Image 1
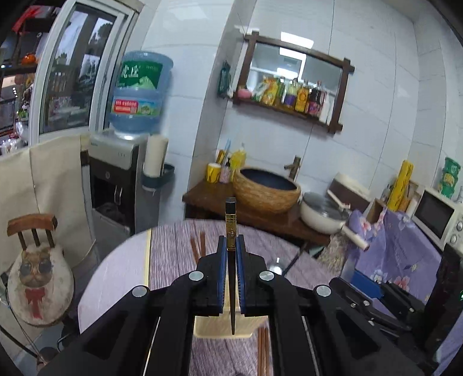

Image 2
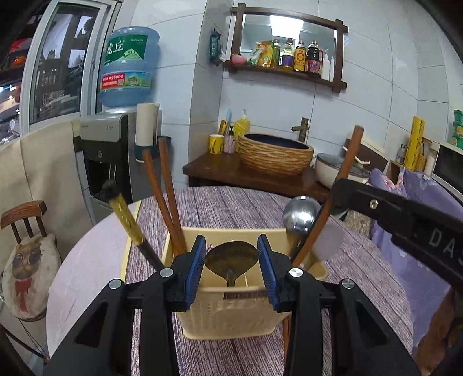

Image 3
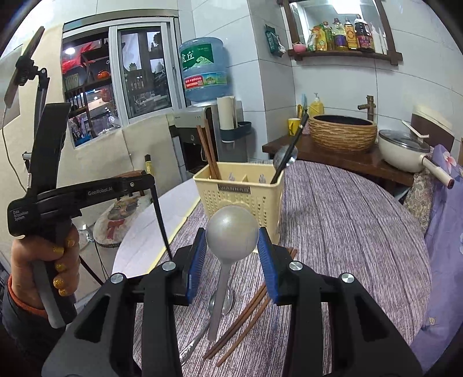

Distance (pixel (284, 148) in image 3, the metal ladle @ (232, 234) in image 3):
22.5cm.
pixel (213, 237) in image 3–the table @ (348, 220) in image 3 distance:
37.3cm.
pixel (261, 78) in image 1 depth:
106.5cm.
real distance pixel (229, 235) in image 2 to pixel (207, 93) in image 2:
89.2cm.
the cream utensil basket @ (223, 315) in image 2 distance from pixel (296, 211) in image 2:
13.3cm.
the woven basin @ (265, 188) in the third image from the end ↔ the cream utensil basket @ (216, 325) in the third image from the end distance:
65.5cm.
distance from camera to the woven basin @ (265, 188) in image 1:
84.1cm.
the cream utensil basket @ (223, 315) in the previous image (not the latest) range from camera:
13.9cm.
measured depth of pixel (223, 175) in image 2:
74.3cm.
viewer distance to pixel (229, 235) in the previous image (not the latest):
17.8cm.
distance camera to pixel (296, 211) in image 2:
18.7cm.
